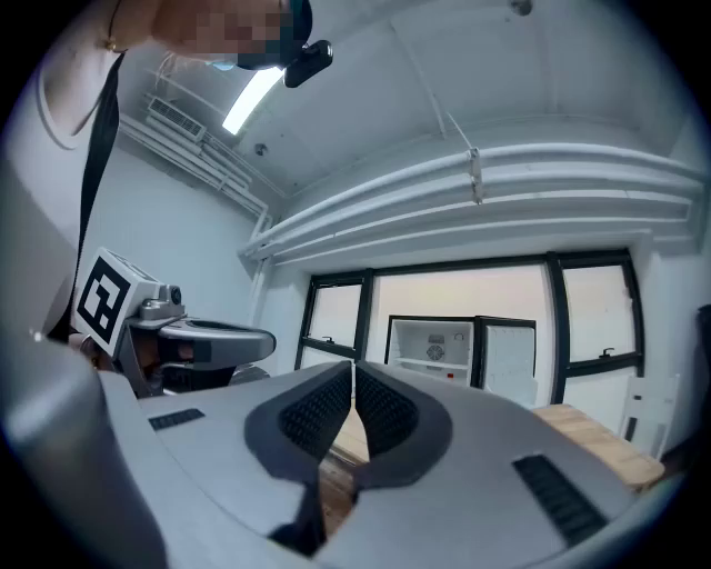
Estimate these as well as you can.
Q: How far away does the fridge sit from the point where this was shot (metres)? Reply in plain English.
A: Around 0.78 meters.
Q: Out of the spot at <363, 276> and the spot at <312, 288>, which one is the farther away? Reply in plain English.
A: I think the spot at <312, 288>.
